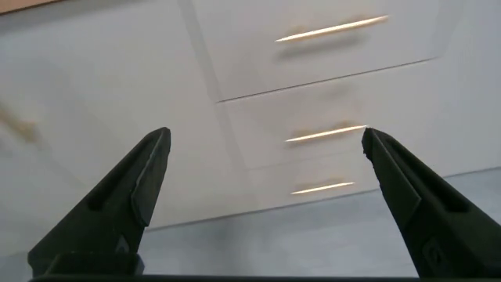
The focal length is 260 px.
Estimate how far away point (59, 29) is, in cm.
34.3
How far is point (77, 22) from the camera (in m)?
0.339
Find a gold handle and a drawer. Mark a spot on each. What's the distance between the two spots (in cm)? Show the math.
Gold handle: at (361, 23), depth: about 37.8 cm
Drawer: at (260, 65), depth: about 41.6 cm
Gap in the image plane: about 15.7 cm
Depth gap = 41.6 - 37.8 = 3.8 cm
Distance = sqrt(gap in the image plane^2 + depth gap^2) = sqrt(15.7^2 + 3.8^2) = 16.2 cm
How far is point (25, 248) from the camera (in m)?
0.814
